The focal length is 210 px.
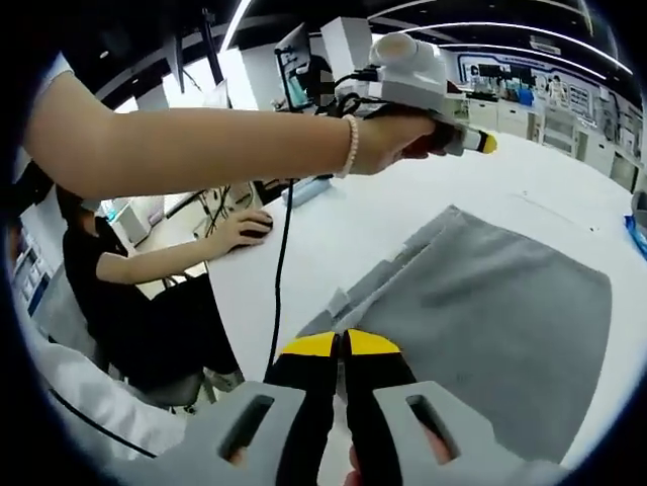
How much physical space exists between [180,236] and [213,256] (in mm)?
2541

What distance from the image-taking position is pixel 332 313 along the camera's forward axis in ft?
0.769

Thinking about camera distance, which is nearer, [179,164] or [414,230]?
[179,164]

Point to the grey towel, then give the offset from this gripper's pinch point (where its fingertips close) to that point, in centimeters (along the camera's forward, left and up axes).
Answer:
(504, 313), offset (5.3, -18.9, -3.5)

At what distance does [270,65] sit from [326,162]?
5.257 meters

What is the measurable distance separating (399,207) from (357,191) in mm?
117

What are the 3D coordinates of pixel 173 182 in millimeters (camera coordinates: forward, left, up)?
(120, 118, 39)

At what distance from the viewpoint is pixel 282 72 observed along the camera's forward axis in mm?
1346

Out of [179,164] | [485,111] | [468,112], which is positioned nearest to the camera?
[179,164]

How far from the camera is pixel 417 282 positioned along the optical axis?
254 millimetres

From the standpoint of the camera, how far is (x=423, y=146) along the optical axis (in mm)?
215

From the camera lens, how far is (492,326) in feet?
0.576

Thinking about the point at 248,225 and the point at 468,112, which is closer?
the point at 248,225

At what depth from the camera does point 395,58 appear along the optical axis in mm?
133

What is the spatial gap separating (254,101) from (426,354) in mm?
5101

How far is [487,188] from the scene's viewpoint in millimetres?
374

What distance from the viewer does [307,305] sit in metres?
0.269

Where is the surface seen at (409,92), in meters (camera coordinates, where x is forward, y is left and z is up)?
(0.153, -0.068, 0.130)
